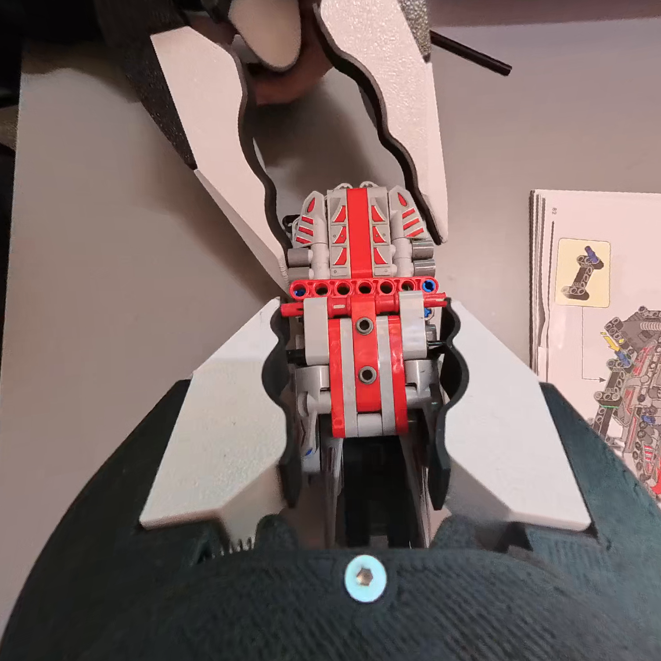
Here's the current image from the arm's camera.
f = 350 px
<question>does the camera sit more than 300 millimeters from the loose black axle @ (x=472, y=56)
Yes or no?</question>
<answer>no</answer>
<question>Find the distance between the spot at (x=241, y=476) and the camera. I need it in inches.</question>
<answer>around 2.7 inches</answer>
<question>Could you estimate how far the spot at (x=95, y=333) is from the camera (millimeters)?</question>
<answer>around 223 millimeters</answer>
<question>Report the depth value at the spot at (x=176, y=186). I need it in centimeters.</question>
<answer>around 22.4 centimeters</answer>
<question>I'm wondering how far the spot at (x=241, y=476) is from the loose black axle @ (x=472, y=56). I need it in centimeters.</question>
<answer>around 25.9 centimeters</answer>
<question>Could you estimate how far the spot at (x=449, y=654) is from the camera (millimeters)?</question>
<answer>around 42 millimeters</answer>
